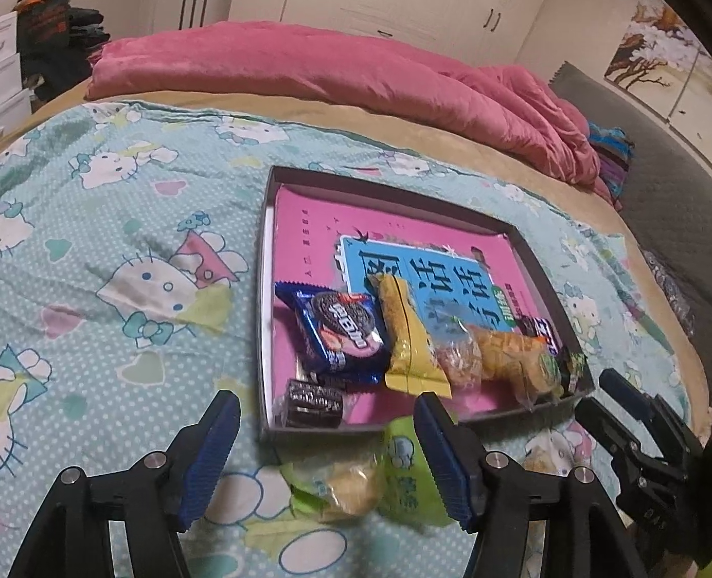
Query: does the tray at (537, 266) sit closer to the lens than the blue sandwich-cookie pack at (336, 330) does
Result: no
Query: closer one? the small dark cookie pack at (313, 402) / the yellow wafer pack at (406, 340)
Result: the small dark cookie pack
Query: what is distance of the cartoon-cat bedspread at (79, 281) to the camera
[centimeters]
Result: about 16.5 cm
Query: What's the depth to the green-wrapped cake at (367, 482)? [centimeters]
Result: about 13.6 cm
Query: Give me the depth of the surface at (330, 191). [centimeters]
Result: about 29.7 cm
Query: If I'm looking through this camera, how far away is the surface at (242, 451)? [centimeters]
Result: about 14.5 cm
